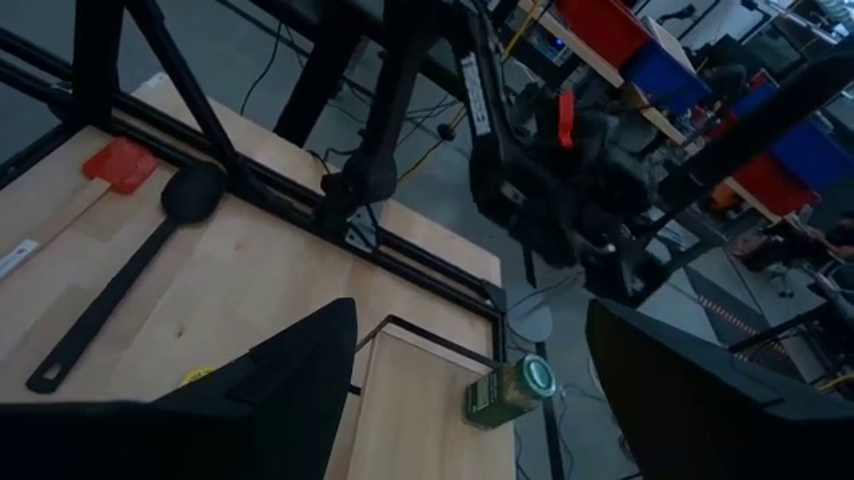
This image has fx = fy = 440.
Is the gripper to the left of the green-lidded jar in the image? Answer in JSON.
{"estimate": true}
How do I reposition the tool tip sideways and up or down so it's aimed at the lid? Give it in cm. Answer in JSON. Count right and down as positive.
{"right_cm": 9.6, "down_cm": 22.1}
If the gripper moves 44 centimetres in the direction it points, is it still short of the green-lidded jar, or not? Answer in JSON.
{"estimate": false}
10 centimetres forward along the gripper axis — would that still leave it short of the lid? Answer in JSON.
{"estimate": true}
